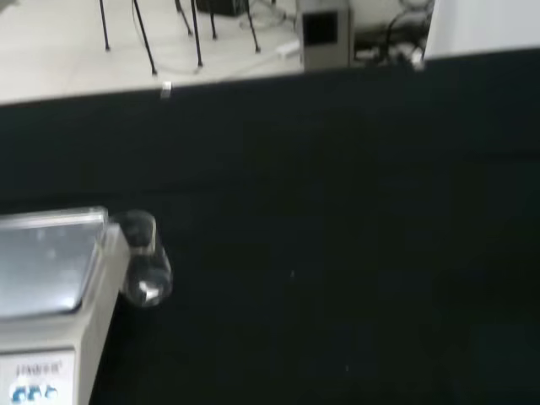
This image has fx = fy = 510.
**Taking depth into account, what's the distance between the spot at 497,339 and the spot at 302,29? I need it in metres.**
1.780 metres

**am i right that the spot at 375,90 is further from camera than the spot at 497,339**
yes

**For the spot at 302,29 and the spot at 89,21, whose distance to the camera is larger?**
the spot at 89,21

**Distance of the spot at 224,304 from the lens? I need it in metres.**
0.605 metres

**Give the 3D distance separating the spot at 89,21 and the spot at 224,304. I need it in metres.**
3.011 metres

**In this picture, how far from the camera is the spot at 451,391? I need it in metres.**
0.502 metres

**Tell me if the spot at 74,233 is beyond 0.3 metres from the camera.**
yes

